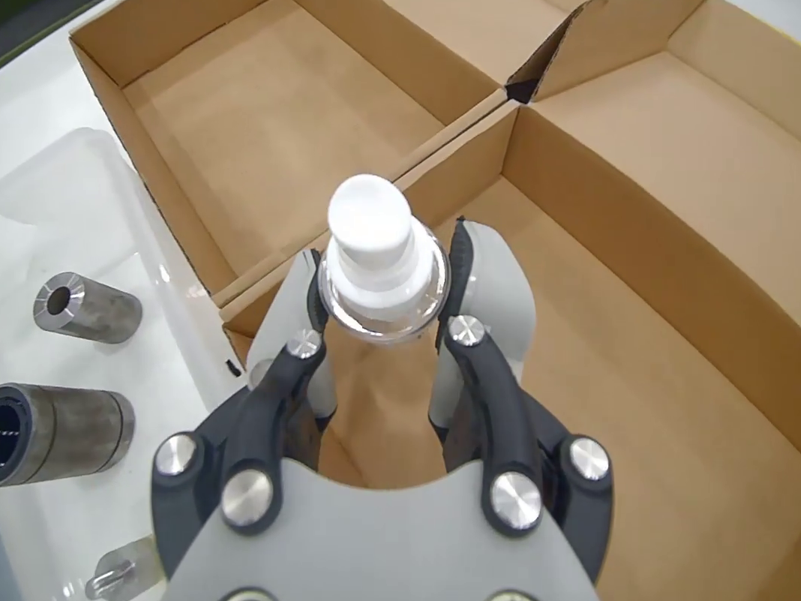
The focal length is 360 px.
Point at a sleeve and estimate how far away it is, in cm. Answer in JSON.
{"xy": [86, 308], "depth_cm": 21.7}
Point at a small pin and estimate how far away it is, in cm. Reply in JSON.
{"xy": [116, 576], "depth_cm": 15.7}
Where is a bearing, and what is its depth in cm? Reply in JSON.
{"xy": [47, 422], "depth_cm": 17.5}
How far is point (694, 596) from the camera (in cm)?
16.4
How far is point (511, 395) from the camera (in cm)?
7.4
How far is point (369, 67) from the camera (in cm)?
32.5
